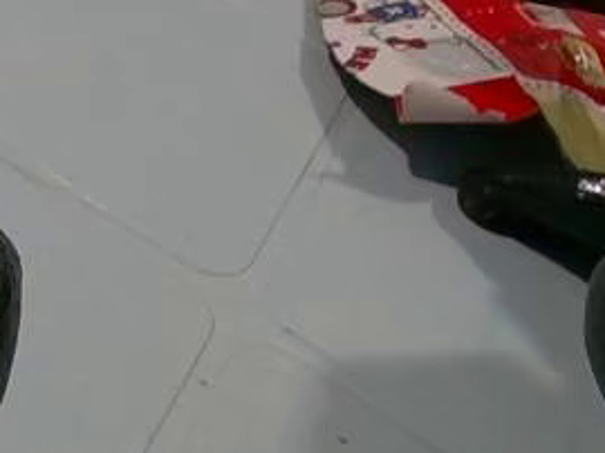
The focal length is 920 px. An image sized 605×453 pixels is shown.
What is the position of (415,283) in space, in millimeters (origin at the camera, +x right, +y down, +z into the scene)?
(24, 12, 196)

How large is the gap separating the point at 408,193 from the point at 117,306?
8.5 cm

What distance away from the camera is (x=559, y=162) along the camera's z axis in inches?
9.14

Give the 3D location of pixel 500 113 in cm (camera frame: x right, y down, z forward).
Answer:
(4.4, -2.5, 20.6)

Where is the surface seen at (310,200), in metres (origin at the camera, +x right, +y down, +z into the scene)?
(0.002, -0.006, 0.207)

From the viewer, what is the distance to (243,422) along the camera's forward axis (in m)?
0.154

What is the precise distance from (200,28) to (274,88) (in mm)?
31

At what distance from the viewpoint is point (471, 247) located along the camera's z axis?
0.211 metres

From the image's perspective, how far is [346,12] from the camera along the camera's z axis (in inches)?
10.05

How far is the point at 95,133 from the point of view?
7.93 inches

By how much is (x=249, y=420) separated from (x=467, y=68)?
0.367 feet

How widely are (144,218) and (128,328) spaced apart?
1.22 inches

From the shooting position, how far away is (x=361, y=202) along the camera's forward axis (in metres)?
0.212

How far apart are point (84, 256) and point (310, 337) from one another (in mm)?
46

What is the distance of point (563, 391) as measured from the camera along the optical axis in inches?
7.25

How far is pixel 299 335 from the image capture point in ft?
0.568

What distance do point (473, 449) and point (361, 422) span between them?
2.1cm

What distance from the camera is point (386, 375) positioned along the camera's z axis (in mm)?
172
